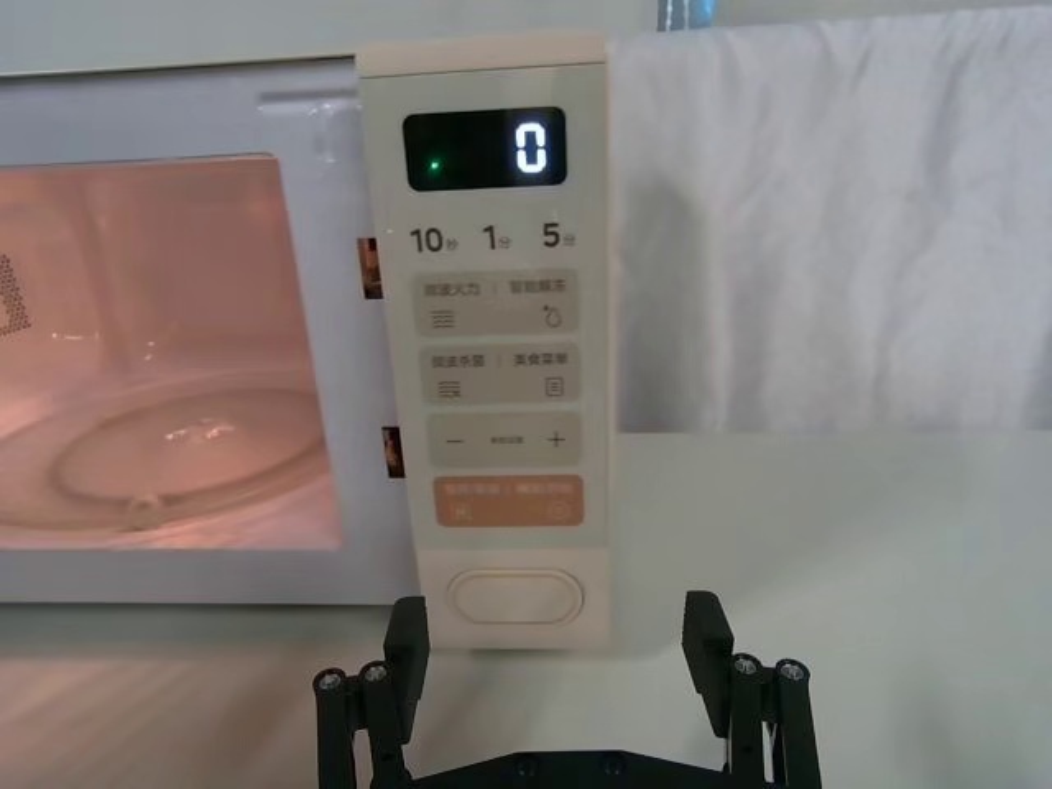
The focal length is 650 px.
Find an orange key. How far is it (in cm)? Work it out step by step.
Location: (507, 502)
Edges: (434, 502), (584, 500)
Apparent size = sqrt((584 - 434)^2 + (502 - 500)^2) = 150 px
True size: about 5.9 cm
Depth = focal length * true size / apparent size = 650 * 5.9 / 150 = 25.6 cm
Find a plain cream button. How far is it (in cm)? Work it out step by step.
Location: (518, 597)
Edges: (451, 596), (582, 596)
Apparent size = 582 - 451 = 131 px
True size: about 5.6 cm
Depth = focal length * true size / apparent size = 650 * 5.6 / 131 = 27.8 cm
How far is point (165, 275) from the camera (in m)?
0.543
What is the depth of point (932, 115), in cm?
49.7
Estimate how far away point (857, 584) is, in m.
0.337
